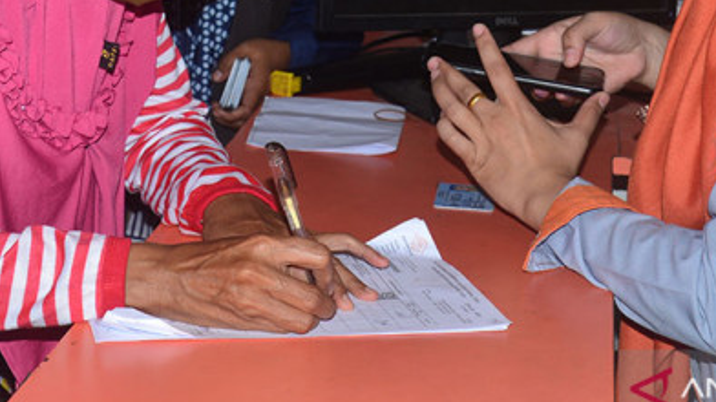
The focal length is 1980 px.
**What does the printed form on desk at <395, 309> measure lengthwise?**
Around 0.28 m long.

**Could you figure out which of the smartphone at <526, 72> and the printed form on desk at <395, 309> is farther away?**
The smartphone lies farther out.

